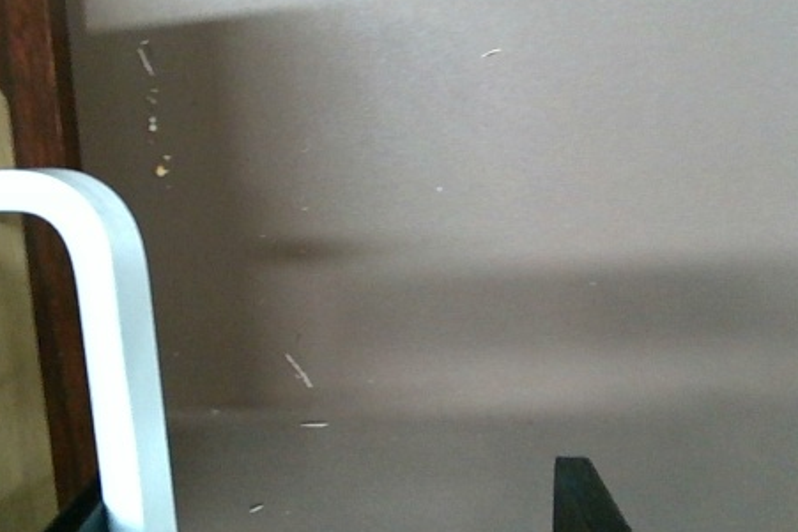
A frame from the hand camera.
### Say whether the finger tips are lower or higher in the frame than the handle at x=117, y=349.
The finger tips are lower in the frame.

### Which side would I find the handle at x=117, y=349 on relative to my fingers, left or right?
The answer is left.

